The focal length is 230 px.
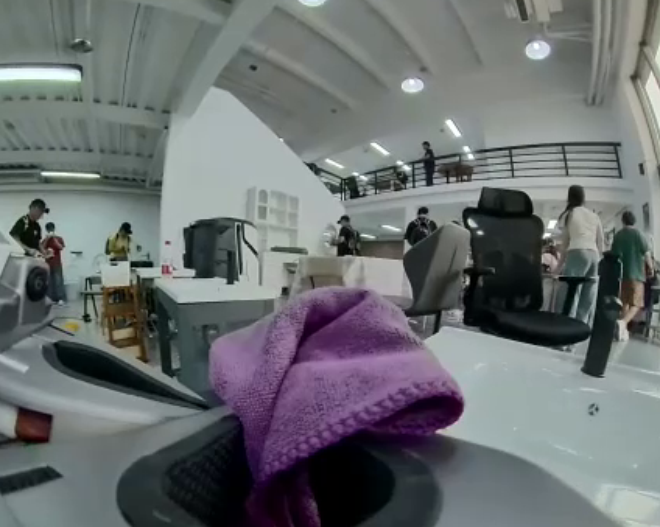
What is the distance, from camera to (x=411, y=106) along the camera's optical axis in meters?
5.25

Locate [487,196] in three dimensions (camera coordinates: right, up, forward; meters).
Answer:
(0.965, 0.415, 1.345)

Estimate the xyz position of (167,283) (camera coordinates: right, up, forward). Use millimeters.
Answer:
(-784, -85, 964)

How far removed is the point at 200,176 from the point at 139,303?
1915 mm

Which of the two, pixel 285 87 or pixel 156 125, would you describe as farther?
pixel 285 87

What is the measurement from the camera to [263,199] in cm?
388.6

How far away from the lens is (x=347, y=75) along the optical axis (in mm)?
4645

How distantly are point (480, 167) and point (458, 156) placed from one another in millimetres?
584

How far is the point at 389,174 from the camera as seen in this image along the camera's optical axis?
6.44 meters

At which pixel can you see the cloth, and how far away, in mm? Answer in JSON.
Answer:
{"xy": [332, 384], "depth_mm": 76}

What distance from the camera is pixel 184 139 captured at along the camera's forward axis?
252.5cm

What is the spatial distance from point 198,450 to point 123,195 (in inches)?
236.78

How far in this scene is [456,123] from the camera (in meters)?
5.12

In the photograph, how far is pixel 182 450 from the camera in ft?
0.15

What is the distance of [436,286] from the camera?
108.6 centimetres

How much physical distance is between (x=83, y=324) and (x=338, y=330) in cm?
397.1

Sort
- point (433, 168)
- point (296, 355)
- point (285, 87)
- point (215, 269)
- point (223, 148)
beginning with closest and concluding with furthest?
point (296, 355) → point (215, 269) → point (223, 148) → point (285, 87) → point (433, 168)

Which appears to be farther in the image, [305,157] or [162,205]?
[305,157]
